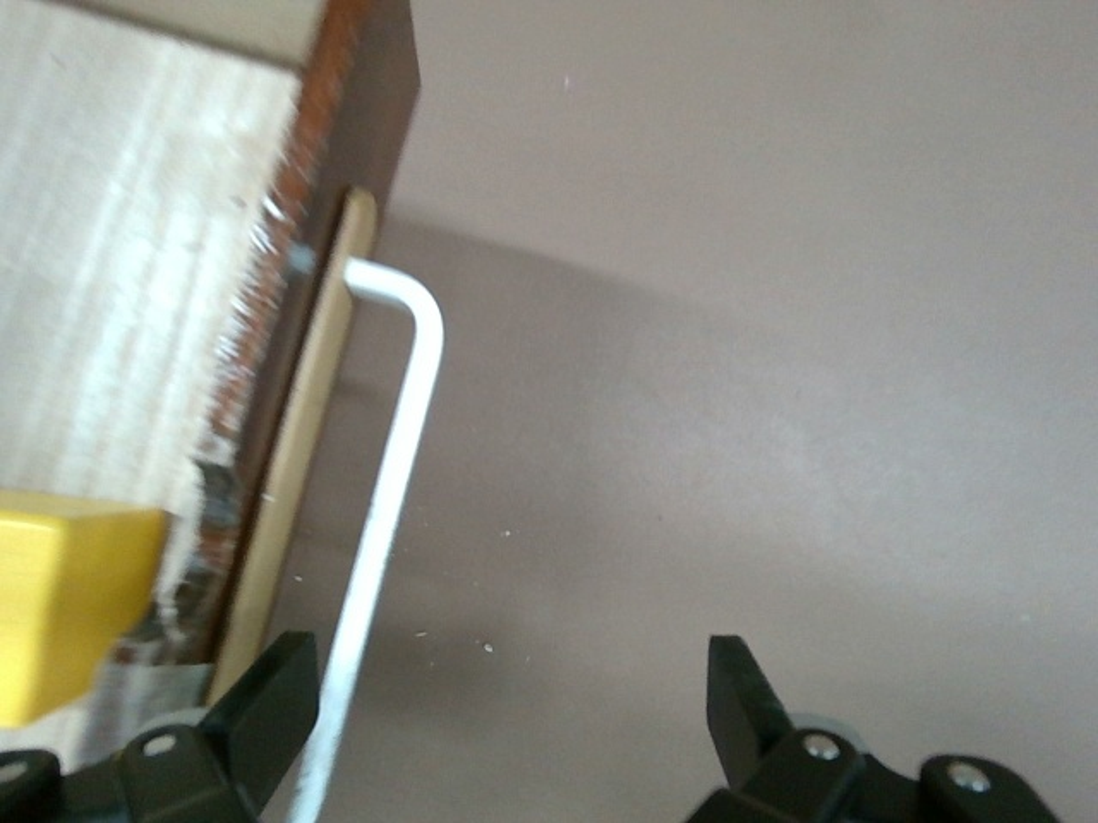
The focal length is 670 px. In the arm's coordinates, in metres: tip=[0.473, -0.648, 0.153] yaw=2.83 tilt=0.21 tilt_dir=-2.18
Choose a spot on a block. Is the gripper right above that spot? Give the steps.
Block: at (60, 592)
Spot straight below the gripper: (514, 585)
Offset right in the image ≈ -0.108 m
Offset up in the image ≈ 0.022 m
Image right, in the arm's axes = (cos(yaw), sin(yaw)) = (cos(2.83), sin(2.83)) = (-0.952, 0.307)
Image up, in the arm's axes = (-sin(yaw), cos(yaw)) = (-0.307, -0.952)
Move = offset right × image right + offset up × image up = -0.108 × (-0.952, 0.307) + 0.022 × (-0.307, -0.952) = (0.096, -0.054) m
Target = tip + move = (0.473, -0.648) + (0.096, -0.054) = (0.569, -0.702) m
Distance to move = √(0.096² + (-0.054)²) = 0.110 m
Lined up (within 0.02 m)? 0.110 ≥ 0.02, so no
